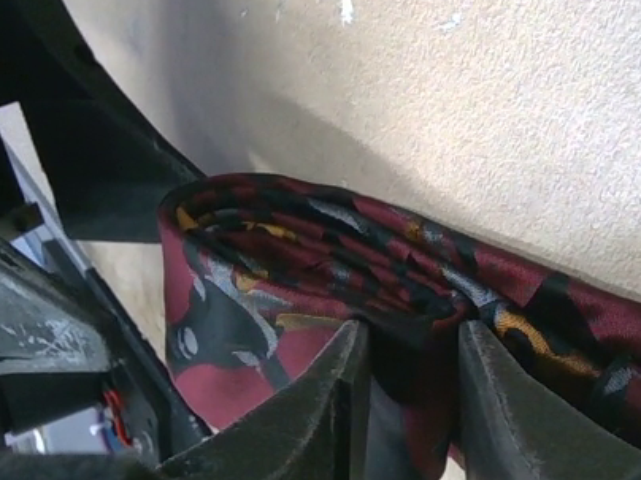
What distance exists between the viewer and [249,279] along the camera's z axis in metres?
0.16

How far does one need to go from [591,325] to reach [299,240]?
0.08m

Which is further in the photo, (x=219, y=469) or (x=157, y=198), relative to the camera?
(x=157, y=198)

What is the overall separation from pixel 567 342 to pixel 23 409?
0.37 meters

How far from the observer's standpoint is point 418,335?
137mm

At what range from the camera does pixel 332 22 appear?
177 mm

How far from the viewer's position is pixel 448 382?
143 millimetres

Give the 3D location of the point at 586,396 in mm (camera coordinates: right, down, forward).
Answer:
(47, 28, 117)

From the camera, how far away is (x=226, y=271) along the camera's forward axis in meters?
0.16

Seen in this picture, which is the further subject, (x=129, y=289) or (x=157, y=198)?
(x=129, y=289)

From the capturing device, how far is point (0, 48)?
0.787 feet

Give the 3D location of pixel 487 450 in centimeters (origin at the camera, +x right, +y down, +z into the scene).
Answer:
(2.3, 2.9, 9.0)

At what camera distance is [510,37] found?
0.13 metres

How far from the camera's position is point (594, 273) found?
0.12 meters

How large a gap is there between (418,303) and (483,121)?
0.04 meters

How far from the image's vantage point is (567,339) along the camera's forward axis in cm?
12.7

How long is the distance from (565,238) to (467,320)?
0.085ft

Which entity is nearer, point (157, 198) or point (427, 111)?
point (427, 111)

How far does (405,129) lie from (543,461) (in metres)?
0.10

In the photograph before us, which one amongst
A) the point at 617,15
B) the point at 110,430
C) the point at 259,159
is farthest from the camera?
the point at 110,430

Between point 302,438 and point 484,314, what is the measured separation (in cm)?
6.6

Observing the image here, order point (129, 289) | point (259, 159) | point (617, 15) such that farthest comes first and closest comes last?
point (129, 289)
point (259, 159)
point (617, 15)

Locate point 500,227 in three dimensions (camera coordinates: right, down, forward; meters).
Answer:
(0.039, -0.003, 0.144)
